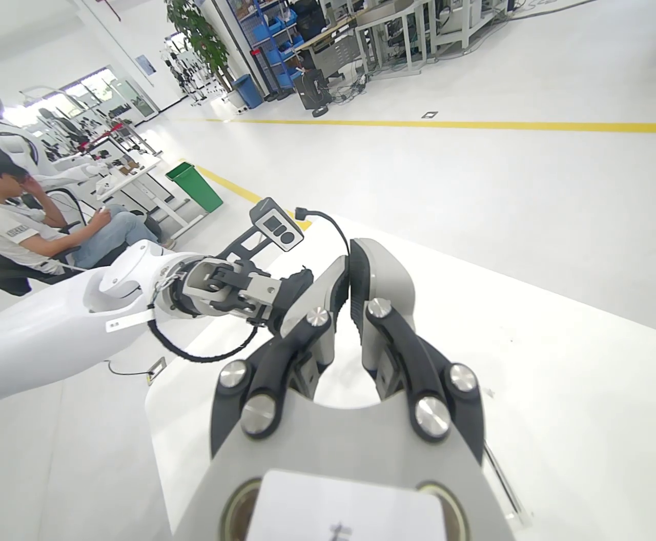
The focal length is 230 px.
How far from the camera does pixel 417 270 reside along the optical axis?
0.452 metres

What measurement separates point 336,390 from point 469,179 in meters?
1.607

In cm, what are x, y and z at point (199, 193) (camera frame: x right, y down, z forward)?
(-158.0, -63.3, 242.9)

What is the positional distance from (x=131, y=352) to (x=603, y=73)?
4077 millimetres

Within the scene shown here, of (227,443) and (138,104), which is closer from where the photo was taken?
(227,443)

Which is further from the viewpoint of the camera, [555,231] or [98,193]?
[98,193]

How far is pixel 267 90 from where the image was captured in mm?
4866

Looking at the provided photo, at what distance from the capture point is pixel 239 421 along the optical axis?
57 mm

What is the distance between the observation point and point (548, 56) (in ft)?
7.090

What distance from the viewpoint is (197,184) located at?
237.4cm

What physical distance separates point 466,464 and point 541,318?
0.384 m

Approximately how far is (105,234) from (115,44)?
19.261 feet

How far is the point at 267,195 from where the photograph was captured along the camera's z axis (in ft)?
7.851

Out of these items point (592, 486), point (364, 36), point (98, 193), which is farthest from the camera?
point (364, 36)

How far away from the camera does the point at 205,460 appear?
0.362 m

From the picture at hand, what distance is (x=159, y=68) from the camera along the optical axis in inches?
204.63

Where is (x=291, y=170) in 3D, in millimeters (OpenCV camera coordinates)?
(-626, -924, 2557)

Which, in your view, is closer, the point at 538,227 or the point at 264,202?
the point at 264,202

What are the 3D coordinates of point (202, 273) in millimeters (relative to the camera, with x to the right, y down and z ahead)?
(-142, 20, 222)

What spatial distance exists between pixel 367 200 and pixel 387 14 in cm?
283.2

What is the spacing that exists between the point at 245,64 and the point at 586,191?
586.3 centimetres

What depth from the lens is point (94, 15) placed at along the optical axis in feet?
14.117

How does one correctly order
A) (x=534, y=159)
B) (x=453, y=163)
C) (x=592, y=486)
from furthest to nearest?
1. (x=453, y=163)
2. (x=534, y=159)
3. (x=592, y=486)
